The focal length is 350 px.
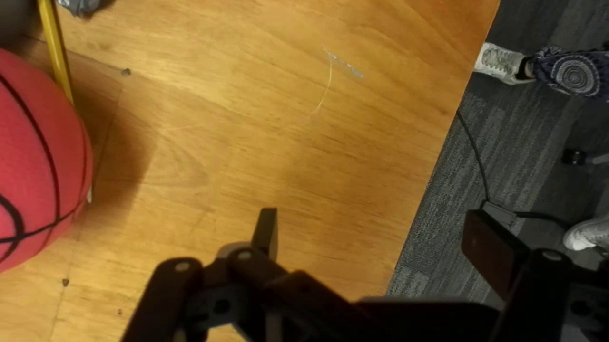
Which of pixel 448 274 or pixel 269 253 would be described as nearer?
pixel 269 253

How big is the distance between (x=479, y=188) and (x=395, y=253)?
3.807 ft

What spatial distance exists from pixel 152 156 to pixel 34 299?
0.428ft

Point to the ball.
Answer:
(40,166)

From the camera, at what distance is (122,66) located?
0.23 metres

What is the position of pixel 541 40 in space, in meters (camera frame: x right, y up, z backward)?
(0.818, 0.462, -1.218)

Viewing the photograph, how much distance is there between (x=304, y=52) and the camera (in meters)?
0.24

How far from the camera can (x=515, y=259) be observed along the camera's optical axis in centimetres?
12.4

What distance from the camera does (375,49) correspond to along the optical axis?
0.806 feet

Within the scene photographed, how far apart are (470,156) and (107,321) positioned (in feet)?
4.13

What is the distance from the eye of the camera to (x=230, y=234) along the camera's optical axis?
0.25m

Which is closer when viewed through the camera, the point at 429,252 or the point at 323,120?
the point at 323,120

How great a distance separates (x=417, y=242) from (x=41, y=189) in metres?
1.27

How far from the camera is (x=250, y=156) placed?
0.25 meters

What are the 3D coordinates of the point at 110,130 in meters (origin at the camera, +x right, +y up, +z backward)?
(-0.130, 0.028, -0.232)

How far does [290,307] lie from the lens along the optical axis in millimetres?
86

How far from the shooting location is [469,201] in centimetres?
128.9

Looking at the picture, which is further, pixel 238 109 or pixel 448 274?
pixel 448 274
